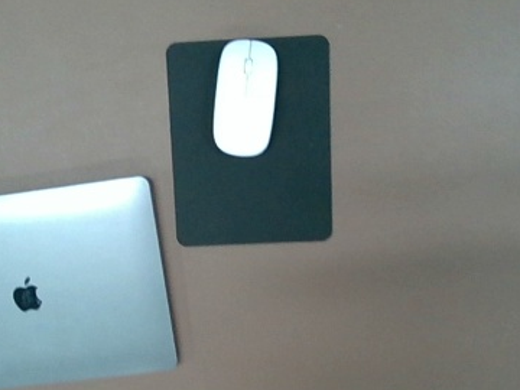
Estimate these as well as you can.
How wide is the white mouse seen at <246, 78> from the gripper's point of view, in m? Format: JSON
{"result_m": 0.057}
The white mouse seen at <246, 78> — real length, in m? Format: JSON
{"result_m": 0.116}
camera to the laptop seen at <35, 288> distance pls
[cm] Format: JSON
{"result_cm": 60.4}
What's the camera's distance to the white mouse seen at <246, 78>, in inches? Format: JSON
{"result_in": 21.6}
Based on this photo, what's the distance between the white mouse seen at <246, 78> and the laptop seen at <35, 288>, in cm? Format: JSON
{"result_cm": 31.3}
